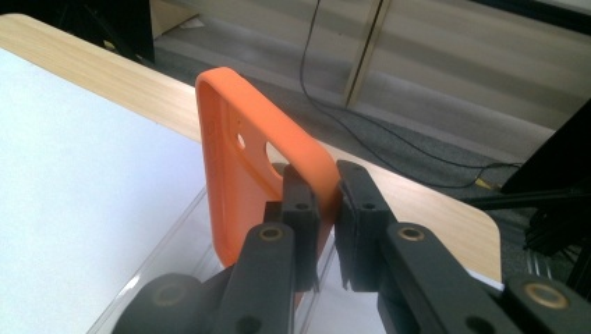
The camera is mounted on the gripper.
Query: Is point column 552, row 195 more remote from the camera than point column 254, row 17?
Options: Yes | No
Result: No
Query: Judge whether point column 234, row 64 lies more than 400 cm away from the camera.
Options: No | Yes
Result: No
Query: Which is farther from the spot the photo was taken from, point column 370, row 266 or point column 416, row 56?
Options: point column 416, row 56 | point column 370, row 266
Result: point column 416, row 56
